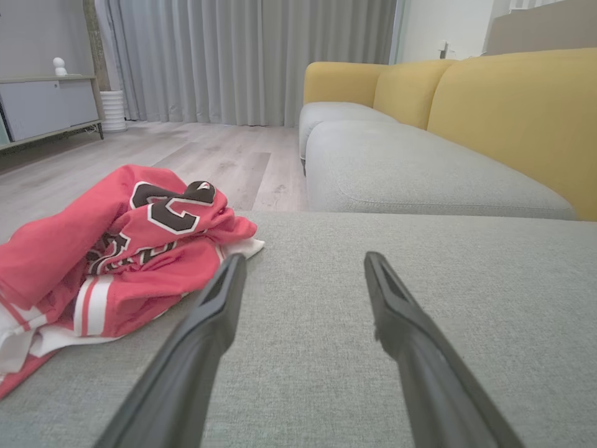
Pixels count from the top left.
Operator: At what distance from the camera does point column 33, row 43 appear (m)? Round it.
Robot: 2.2m from the camera.
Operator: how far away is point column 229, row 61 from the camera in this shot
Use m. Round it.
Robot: Maybe 3.3m.
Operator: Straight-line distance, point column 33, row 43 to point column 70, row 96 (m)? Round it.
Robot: approx 0.5m
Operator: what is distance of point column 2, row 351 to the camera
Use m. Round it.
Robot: Estimated at 0.2m.
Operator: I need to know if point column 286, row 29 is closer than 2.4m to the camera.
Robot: no
